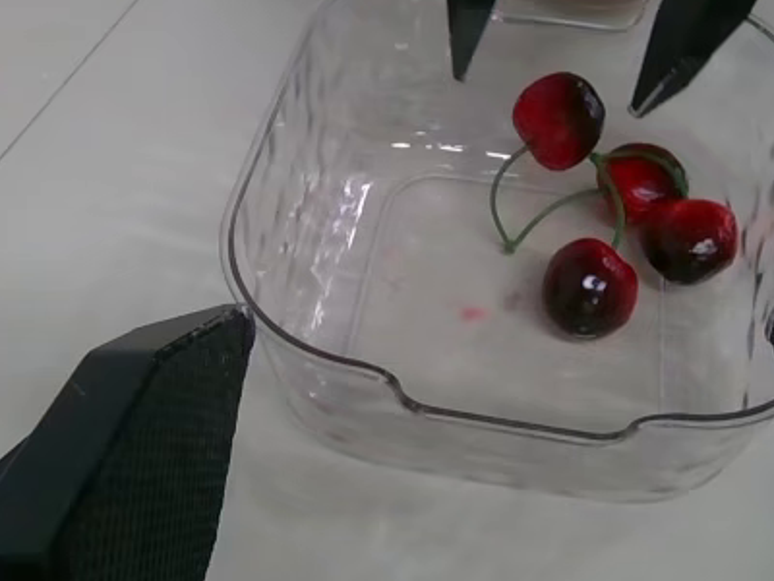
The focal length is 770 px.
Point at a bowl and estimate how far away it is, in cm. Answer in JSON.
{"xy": [413, 349], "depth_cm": 25.2}
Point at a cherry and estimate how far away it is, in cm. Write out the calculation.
Pixel: (589, 291)
Opposite edges: (553, 255), (621, 324)
Size in the image = √((621 - 553)² + (324 - 255)²) = 97 px
True size ≈ 3.1 cm
Depth = focal length × true size / size in the image = 770 × 3.1 / 97 = 24.6 cm
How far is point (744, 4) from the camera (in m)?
0.19
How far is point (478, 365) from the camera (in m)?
0.25
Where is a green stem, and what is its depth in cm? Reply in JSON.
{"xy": [598, 161], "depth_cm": 27.8}
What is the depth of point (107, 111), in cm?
30.6
